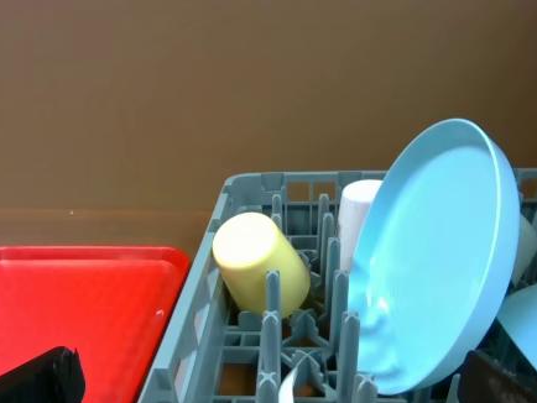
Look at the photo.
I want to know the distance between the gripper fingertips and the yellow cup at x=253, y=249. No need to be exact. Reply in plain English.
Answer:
The Euclidean distance from the gripper fingertips to the yellow cup at x=253, y=249 is 22 cm.
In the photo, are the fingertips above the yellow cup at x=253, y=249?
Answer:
No.
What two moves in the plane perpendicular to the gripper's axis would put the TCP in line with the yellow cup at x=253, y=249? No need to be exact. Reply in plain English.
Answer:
In the gripper's own frame, pointing the fingers straight at the yellow cup at x=253, y=249 calls for a shift of 1 cm to the left and 8 cm down.
